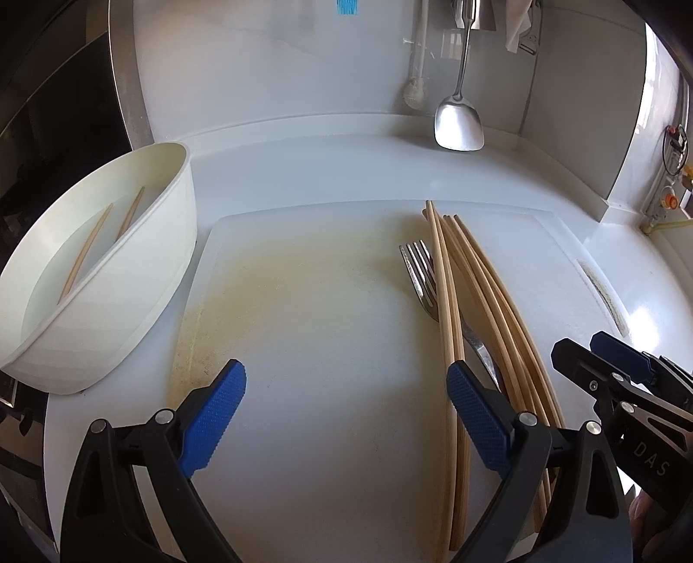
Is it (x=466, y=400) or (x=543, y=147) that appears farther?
(x=543, y=147)

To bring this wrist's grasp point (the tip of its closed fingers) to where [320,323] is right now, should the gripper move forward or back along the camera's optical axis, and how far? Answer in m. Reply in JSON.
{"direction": "forward", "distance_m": 0.021}

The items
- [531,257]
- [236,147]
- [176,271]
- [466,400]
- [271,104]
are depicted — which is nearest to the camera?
[466,400]

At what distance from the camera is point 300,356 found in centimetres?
13.8

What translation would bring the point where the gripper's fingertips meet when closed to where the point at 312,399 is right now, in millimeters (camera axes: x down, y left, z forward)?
(20, 17, -8)

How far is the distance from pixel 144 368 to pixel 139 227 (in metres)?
0.092

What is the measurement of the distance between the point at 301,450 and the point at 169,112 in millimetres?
505

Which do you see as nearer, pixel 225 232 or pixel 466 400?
pixel 466 400

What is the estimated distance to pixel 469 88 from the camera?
14.05 inches

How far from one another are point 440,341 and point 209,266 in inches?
6.60

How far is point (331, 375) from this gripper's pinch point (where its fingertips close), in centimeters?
1.2

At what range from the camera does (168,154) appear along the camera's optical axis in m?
0.209

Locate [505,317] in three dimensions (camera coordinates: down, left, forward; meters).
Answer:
(0.018, -0.102, 0.149)

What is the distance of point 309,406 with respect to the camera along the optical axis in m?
0.121

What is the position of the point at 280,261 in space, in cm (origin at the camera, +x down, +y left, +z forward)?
(-2.0, 4.7, 18.3)

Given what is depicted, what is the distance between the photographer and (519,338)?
0.136 metres

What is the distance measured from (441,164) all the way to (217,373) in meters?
0.361

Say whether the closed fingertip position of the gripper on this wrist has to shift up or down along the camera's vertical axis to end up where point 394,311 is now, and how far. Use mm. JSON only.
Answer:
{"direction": "up", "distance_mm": 21}

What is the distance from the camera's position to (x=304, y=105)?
359 mm

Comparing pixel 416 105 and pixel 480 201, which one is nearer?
pixel 480 201

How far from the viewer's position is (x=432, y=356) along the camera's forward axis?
13.8 centimetres

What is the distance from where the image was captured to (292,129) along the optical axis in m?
0.380

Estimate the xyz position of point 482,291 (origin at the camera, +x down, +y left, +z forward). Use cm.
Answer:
(0.1, -8.6, 15.3)

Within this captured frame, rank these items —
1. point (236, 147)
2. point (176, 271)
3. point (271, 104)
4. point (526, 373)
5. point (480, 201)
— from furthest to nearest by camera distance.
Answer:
1. point (236, 147)
2. point (271, 104)
3. point (480, 201)
4. point (176, 271)
5. point (526, 373)

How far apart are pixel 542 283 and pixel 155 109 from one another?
0.583 metres

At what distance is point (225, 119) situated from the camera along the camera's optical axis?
0.344 m

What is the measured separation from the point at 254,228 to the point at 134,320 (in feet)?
0.398
